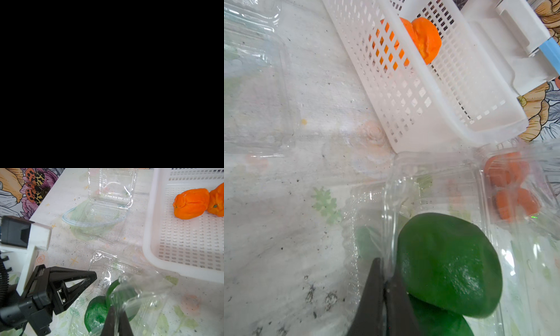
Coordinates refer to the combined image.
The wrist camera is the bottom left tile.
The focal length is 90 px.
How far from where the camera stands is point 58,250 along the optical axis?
338 mm

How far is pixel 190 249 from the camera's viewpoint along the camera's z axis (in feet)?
0.781

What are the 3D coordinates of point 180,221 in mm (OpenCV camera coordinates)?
(201, -82, 271)

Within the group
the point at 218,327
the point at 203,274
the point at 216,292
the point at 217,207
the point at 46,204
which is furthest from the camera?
the point at 46,204

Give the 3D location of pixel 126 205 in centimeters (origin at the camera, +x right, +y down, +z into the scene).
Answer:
(5.4, -15.6, 34.4)

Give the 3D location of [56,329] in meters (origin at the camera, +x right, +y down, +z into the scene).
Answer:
(-0.147, 0.192, 0.248)

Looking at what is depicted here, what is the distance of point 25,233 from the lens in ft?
0.403

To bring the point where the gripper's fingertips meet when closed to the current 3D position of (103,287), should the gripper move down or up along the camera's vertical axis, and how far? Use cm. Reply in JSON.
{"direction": "down", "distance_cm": 3.7}

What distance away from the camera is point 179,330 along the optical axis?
0.192 m

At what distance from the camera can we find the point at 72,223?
14.54 inches

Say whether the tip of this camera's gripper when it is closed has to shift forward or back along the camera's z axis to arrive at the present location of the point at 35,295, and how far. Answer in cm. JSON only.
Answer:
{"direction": "forward", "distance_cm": 2.6}

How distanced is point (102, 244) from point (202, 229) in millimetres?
290

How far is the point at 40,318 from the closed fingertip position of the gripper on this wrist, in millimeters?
108

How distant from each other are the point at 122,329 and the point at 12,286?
0.177 metres

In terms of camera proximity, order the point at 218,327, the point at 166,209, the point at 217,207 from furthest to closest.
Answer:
1. the point at 166,209
2. the point at 217,207
3. the point at 218,327

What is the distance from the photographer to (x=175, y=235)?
0.260 meters

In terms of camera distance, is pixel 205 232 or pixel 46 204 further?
pixel 46 204

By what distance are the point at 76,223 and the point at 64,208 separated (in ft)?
0.355

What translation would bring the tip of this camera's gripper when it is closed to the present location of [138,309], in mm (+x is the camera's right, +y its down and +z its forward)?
(57, 72, 119)

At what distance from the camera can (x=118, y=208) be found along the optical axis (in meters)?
0.348

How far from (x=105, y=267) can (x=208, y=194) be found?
30.8 cm

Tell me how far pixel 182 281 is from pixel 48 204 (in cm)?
57.2

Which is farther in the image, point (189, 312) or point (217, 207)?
point (217, 207)

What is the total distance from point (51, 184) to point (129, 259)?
601mm

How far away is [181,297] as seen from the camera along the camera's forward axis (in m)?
0.211

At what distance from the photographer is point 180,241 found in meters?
0.253

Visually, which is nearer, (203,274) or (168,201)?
(203,274)
